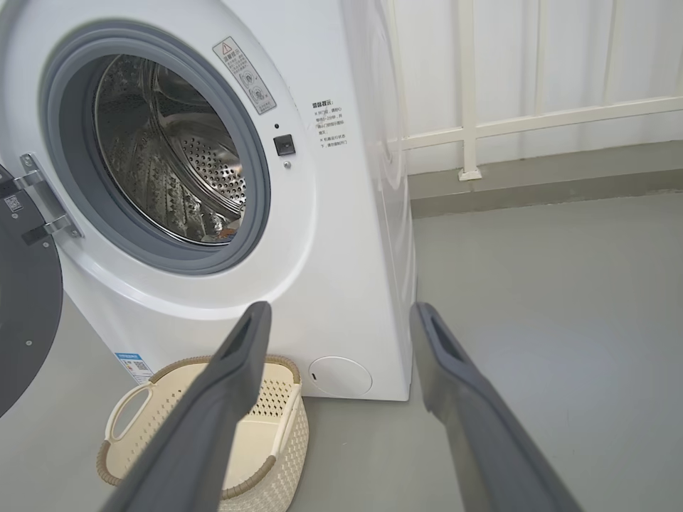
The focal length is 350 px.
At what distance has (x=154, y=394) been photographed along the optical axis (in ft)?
1.83

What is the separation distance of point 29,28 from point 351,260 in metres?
0.45

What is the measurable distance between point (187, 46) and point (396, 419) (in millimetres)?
580

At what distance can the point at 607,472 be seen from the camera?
44.0 cm

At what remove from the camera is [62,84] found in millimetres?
393

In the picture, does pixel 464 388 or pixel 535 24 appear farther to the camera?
pixel 535 24

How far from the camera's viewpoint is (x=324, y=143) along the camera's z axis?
361 mm

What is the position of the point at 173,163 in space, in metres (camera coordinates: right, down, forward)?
(-0.361, -0.201, 0.740)

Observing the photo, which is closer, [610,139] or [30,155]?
[30,155]

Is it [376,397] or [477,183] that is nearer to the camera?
[376,397]

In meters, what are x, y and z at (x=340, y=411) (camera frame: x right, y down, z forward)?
(-0.002, 0.265, 0.598)

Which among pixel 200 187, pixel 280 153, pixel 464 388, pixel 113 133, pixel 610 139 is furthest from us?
pixel 610 139

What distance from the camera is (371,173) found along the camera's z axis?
0.38m

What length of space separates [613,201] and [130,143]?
1.27 metres

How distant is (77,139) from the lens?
0.46m

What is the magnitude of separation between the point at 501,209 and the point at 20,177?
3.893 ft

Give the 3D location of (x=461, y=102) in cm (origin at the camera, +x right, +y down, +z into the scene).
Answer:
(35.2, -45.3, 103.5)

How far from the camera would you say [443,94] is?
1.05 metres

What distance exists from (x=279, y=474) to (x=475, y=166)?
1.04 metres

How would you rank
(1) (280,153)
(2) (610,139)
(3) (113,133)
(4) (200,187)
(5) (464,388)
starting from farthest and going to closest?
(2) (610,139)
(4) (200,187)
(3) (113,133)
(1) (280,153)
(5) (464,388)

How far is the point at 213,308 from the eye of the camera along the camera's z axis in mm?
549

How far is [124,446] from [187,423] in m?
0.57

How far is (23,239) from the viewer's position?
0.45m
